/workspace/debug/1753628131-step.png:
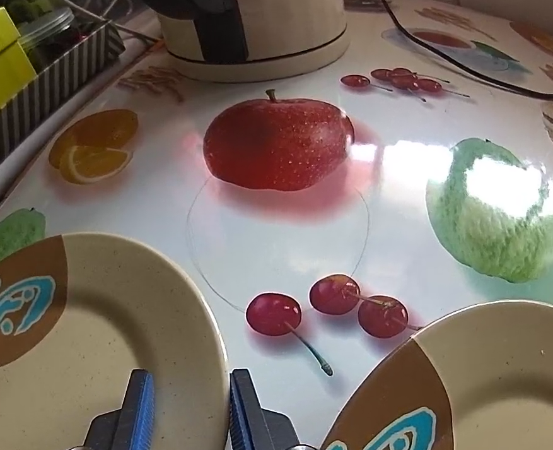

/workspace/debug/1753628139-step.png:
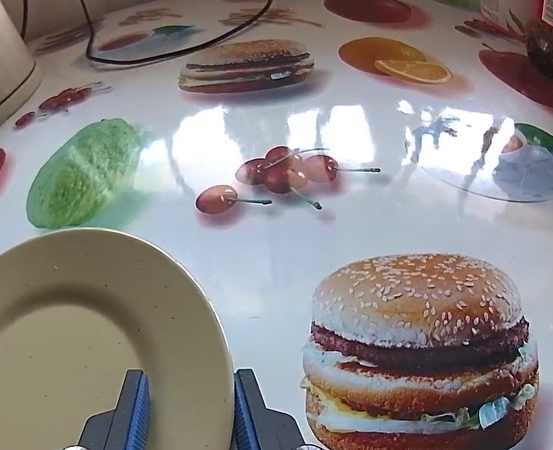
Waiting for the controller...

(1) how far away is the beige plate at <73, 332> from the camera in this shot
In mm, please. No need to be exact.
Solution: about 132 mm
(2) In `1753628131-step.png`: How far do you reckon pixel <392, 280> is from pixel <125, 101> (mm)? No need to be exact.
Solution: about 218 mm
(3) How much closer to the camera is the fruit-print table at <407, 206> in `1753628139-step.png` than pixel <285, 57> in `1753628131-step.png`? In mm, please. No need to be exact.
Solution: 73 mm
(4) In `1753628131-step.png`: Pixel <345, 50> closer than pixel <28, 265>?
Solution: no
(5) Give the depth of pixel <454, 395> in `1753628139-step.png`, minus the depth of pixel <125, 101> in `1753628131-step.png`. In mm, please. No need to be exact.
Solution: -141 mm
